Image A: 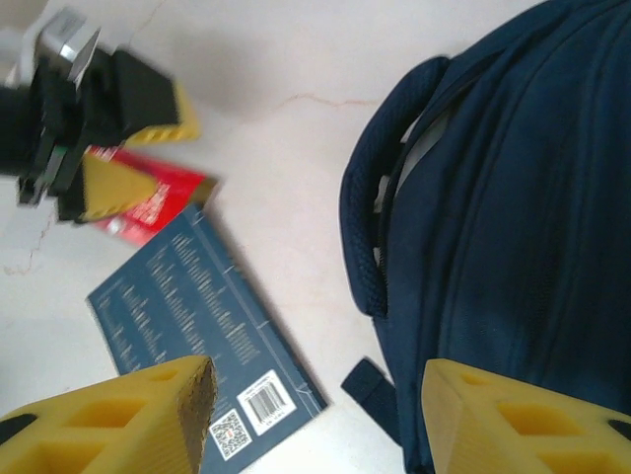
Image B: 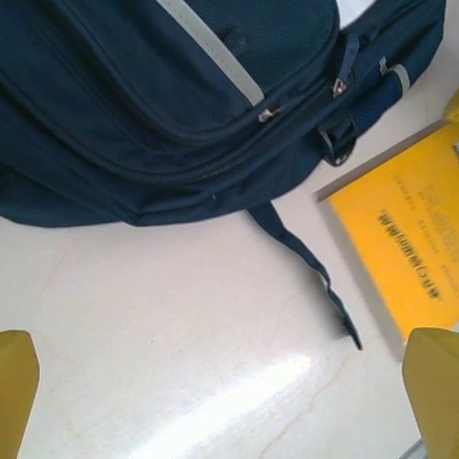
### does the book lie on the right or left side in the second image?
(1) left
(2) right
(2) right

